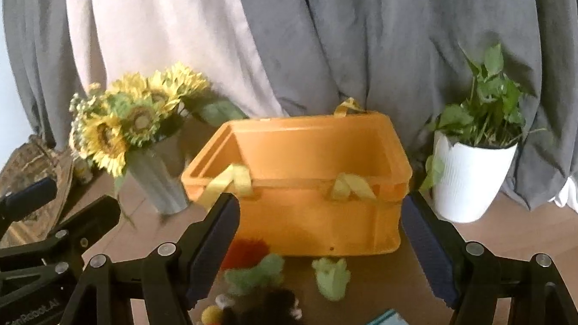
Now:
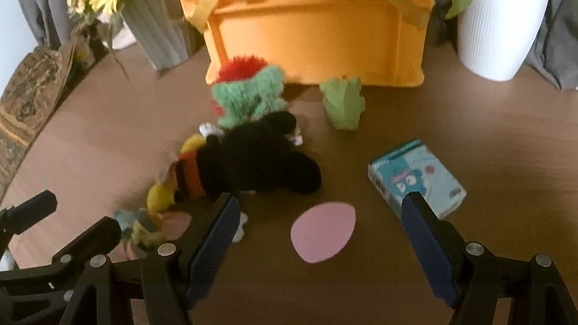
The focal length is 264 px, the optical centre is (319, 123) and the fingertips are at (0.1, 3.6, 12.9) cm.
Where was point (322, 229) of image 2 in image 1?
out of view
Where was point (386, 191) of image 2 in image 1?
out of view
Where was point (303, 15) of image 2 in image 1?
[295, 210]
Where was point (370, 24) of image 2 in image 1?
[352, 214]
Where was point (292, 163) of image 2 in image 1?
out of view
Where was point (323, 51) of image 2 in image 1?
[313, 233]
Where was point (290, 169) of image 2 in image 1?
out of view
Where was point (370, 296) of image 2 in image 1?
out of view
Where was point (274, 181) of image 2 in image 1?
out of view
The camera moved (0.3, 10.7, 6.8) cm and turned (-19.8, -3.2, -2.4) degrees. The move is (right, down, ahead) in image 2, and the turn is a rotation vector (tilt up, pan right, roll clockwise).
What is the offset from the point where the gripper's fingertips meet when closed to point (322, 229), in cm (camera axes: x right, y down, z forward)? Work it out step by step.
Match in image 1: out of view, so can't triangulate
Estimated depth ≈ 16.9 cm
Right of the camera ≈ 0.2 cm
Down from the camera ≈ 7.2 cm
From the fingertips = (right, down, depth) - fingertips = (0.2, 7.2, 16.9) - (0.1, 3.6, 12.9) = (0.1, 3.6, 4.0) cm
Would closing now pinch that exact spot? no
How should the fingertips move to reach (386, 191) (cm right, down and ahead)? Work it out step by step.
Match in image 1: out of view, so can't triangulate
Estimated depth ≈ 19.8 cm
Right of the camera ≈ 5.3 cm
Down from the camera ≈ 5.3 cm
From the fingertips = (right, down, depth) - fingertips = (5.3, 5.3, 19.8) - (0.1, 3.6, 12.9) = (5.2, 1.7, 6.9) cm
Would closing now pinch that exact spot? no
